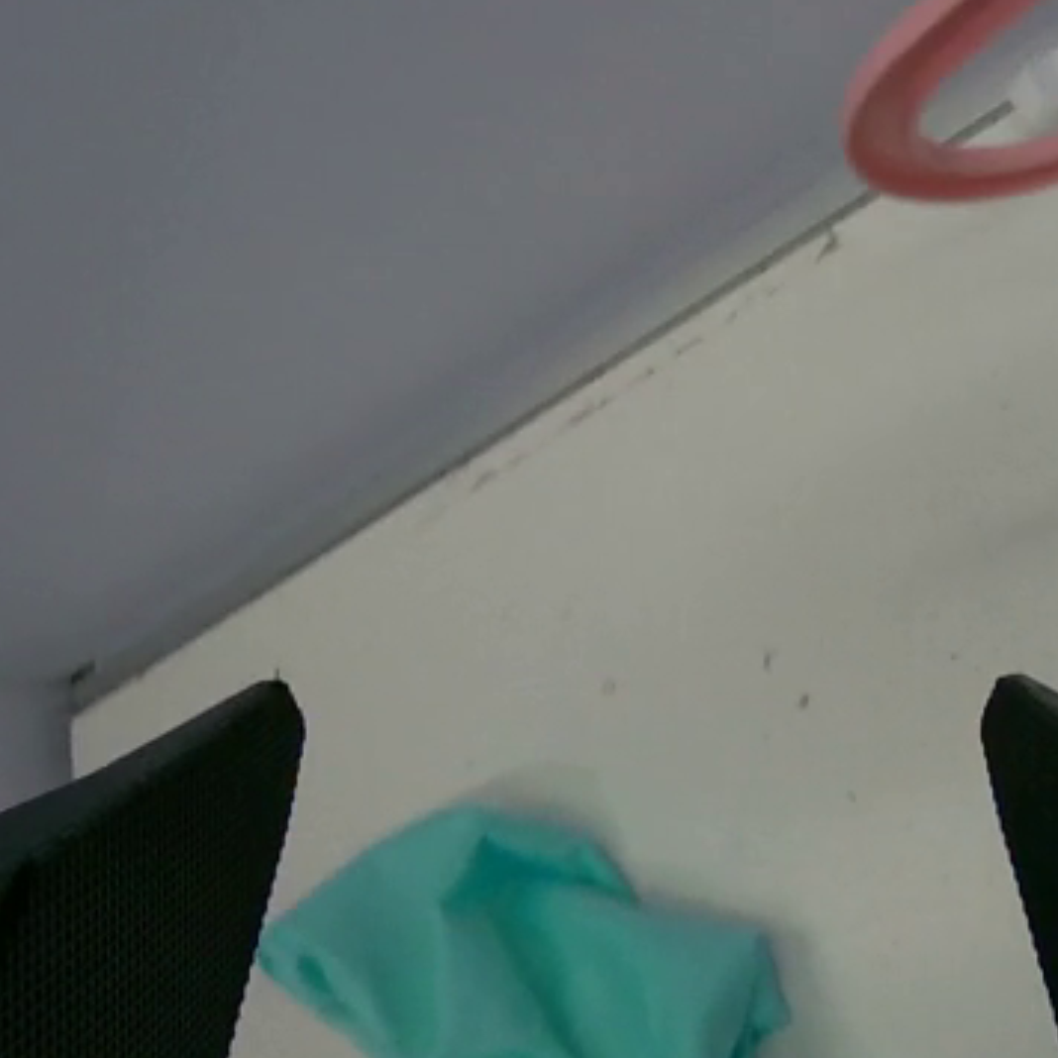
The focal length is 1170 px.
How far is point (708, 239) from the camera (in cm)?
59.8
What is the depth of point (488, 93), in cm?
48.5
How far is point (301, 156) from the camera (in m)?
0.491
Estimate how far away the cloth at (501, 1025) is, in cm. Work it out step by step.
Physical size ≈ 20.0 cm
Edges: (334, 1025), (783, 1025)
Apparent size = 783 - 334 = 449 px
Distance from the camera = focal length * physical size / apparent size = 1170 * 20.0 / 449 = 52.1 cm
